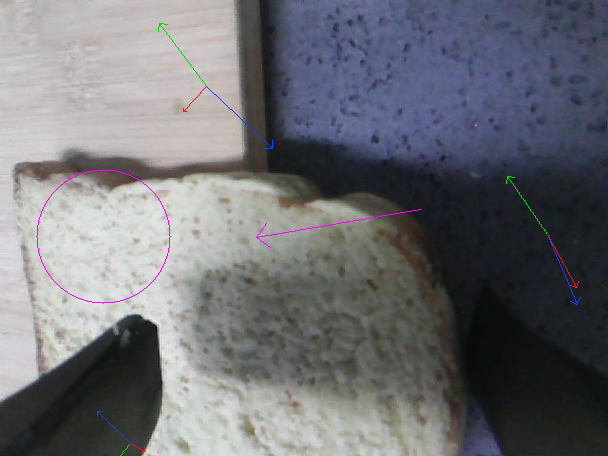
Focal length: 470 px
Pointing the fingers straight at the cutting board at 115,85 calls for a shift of seven centimetres left and six centimetres up.
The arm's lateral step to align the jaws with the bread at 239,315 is two centimetres left.
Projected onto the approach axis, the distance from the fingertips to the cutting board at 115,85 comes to seven centimetres.
